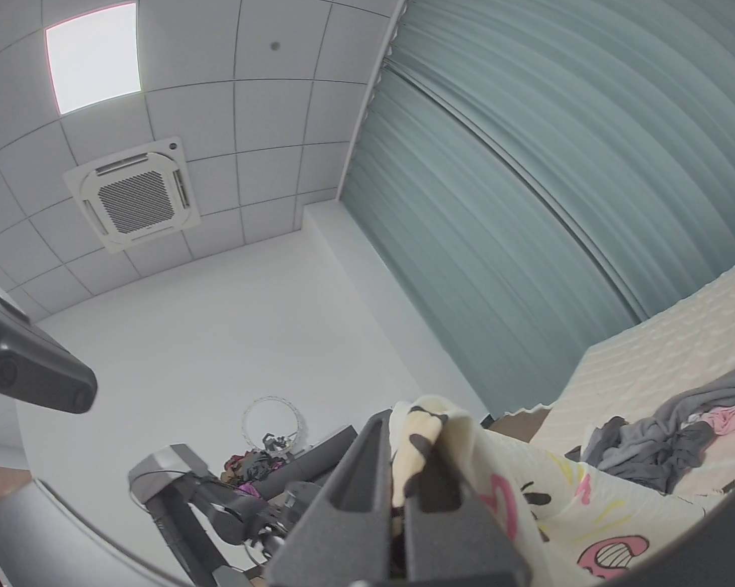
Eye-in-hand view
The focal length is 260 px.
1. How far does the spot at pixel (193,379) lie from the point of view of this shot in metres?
~2.01 m
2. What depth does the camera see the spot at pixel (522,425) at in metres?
~1.69 m
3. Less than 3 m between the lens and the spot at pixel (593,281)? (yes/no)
Yes
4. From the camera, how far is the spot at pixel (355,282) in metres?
~2.51 m
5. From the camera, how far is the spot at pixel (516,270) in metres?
~1.50 m
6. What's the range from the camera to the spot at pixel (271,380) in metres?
~2.20 m
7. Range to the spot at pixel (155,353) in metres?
~2.00 m
